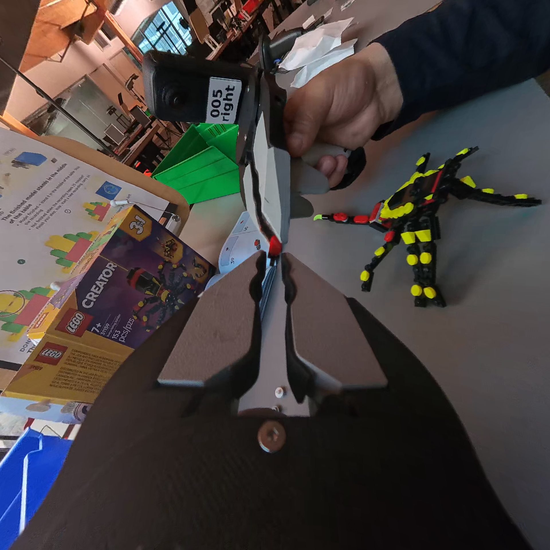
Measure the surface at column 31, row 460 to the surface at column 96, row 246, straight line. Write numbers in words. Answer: seven inches
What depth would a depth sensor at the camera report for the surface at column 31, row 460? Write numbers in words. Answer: seven inches
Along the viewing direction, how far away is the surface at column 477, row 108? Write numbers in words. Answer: ten inches
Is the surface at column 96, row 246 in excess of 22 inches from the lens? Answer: no
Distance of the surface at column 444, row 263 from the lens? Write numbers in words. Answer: seven inches
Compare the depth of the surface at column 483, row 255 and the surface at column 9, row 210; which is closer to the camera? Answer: the surface at column 483, row 255
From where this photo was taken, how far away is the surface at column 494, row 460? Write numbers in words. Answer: five inches
